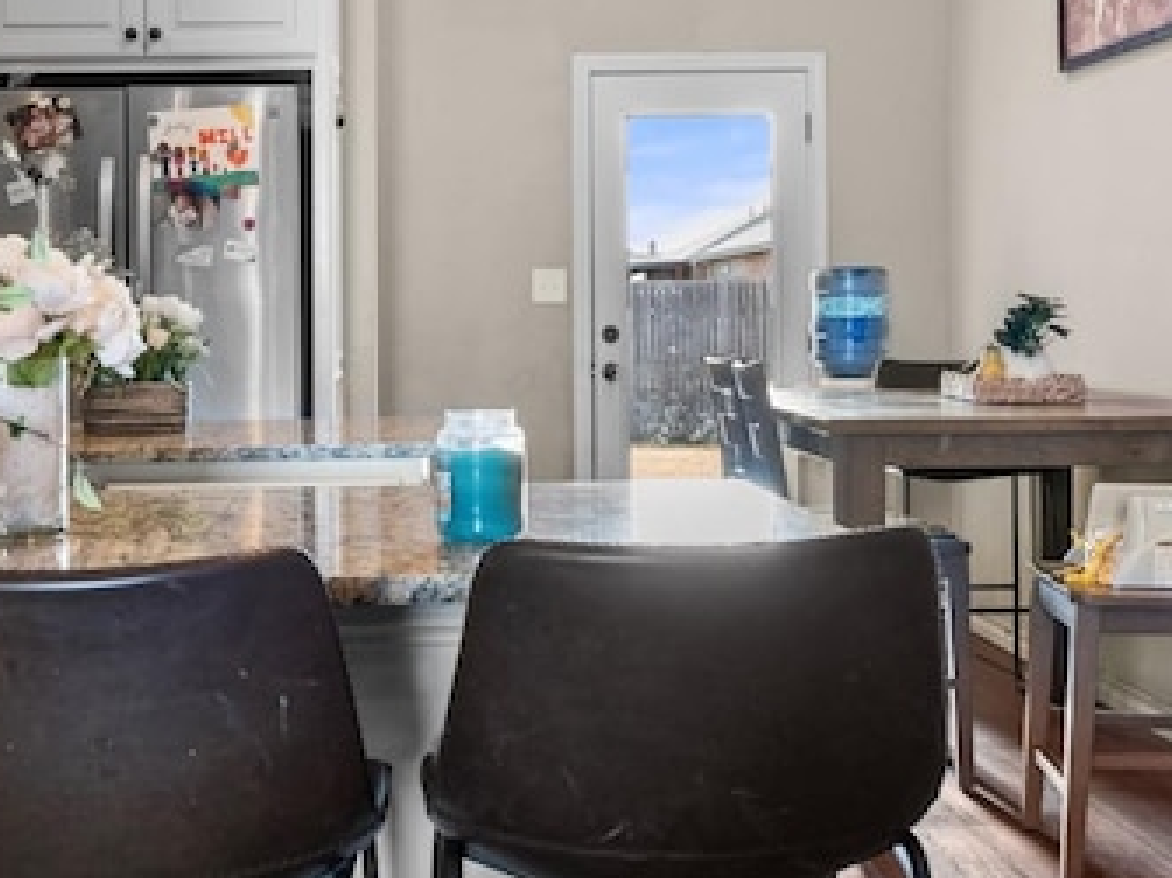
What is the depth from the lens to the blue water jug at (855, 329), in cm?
428.9
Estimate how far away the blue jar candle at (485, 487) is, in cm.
167.8
